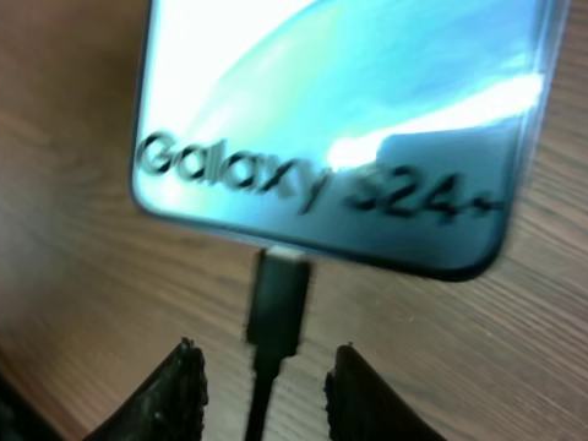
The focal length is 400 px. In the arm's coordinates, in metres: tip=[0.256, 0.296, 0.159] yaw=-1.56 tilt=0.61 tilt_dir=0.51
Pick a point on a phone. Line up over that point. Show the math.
Phone: pixel (276, 151)
Where the gripper would land: (358, 297)
Error right in the picture ≈ 0.008 m, ignoring height (the point only appears left of the landing spot because of the viewpoint)
Error up in the picture ≈ 0.045 m
Picture right, in the arm's axes = (cos(yaw), sin(yaw)) = (cos(-1.56), sin(-1.56)) = (0.011, -1.000)
Picture up, in the arm's axes = (-sin(yaw), cos(yaw)) = (1.000, 0.011)
Move = error right × picture right + error up × picture up = 0.008 × (0.011, -1.000) + 0.045 × (1.000, 0.011) = (0.045, -0.008) m
Target = tip + move = (0.256, 0.296) + (0.045, -0.008) = (0.301, 0.288) m
Length of the move = √(0.045² + (-0.008)²) = 0.046 m
Lined up before the move (within 0.02 m)? 0.046 ≥ 0.02, so no
